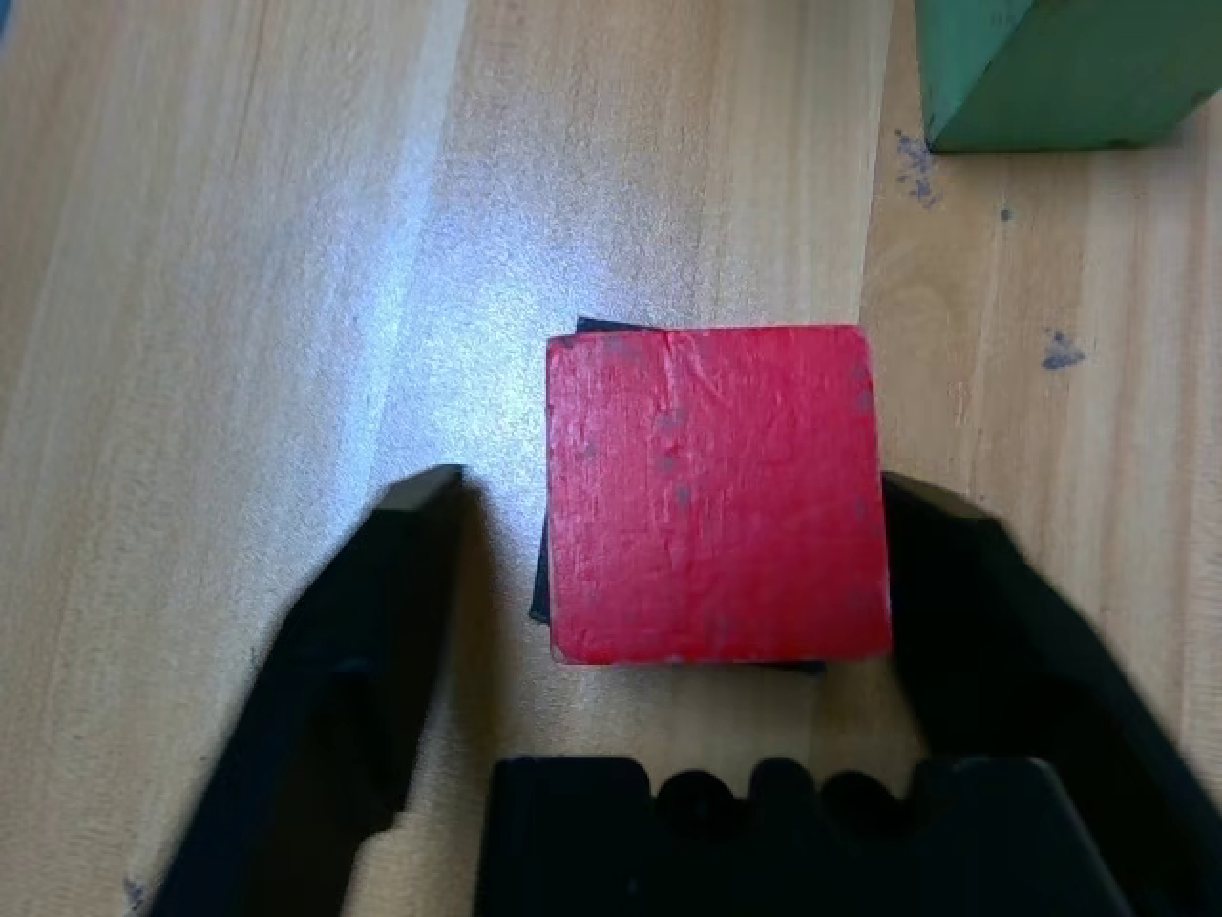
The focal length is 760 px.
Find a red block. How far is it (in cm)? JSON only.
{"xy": [718, 535], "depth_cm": 8.5}
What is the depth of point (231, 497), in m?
0.130
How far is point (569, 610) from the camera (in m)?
0.084
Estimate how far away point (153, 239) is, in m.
0.139
